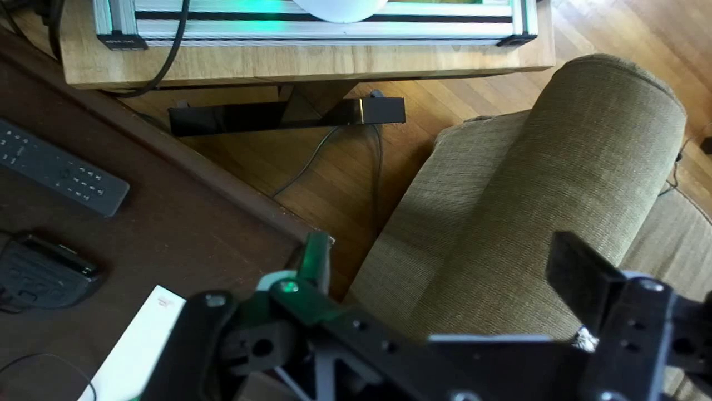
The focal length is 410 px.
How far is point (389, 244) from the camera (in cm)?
109.8
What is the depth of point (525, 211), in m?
0.619
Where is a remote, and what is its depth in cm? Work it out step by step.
Location: (60, 170)
Endpoints: (47, 187), (66, 151)
Size in pixels = sqrt((66 - 47)**2 + (187 - 151)**2) = 41 px
Real size ~ 4.6 cm
Depth = focal length * real size / size in pixels = 410 * 4.6 / 41 = 46.0 cm
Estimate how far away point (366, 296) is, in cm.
100.9
